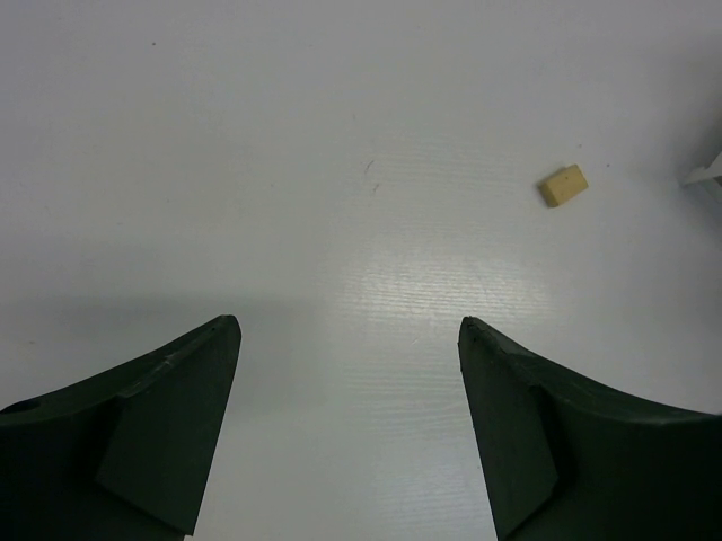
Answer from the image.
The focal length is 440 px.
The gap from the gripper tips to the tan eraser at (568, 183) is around 10.8 inches.
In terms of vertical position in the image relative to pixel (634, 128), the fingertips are further down.
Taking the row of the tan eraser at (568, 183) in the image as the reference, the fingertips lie below it.
